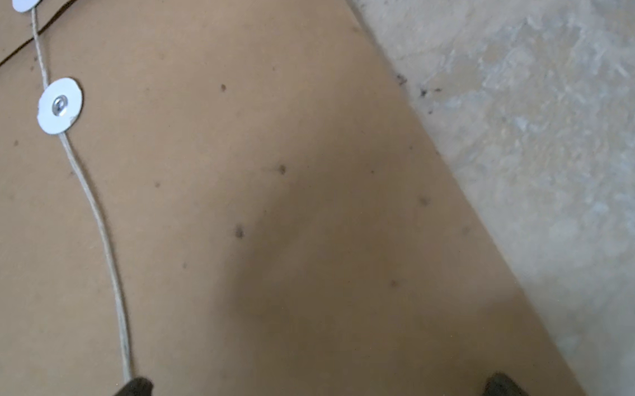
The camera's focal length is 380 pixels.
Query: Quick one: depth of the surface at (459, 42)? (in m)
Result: 0.110 m
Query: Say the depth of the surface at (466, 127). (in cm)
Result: 10.6 cm
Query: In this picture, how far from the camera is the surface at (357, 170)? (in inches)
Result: 4.5 in
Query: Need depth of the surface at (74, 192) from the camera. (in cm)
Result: 14.9 cm
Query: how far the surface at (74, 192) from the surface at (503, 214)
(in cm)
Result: 15.4 cm
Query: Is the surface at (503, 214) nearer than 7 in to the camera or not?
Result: Yes
